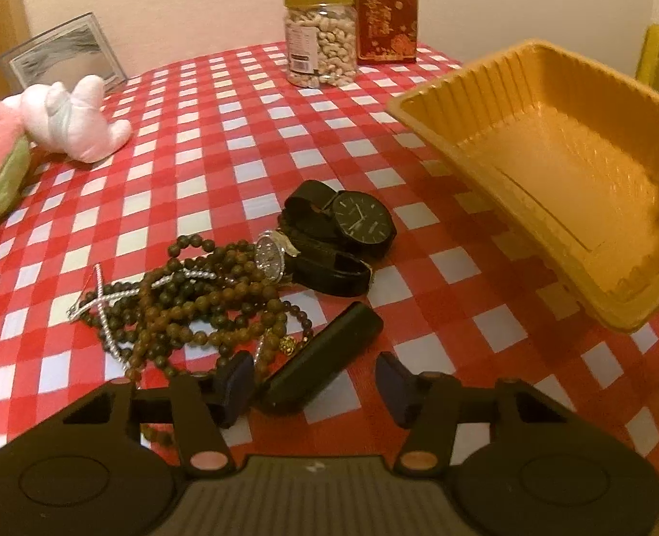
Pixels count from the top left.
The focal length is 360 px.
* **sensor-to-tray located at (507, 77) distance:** 288 millimetres
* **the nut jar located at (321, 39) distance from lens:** 387 millimetres
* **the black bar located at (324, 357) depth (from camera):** 167 millimetres
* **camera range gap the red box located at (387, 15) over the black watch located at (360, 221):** 220 millimetres
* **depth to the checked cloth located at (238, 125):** 371 millimetres
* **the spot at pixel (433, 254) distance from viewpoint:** 234 millimetres
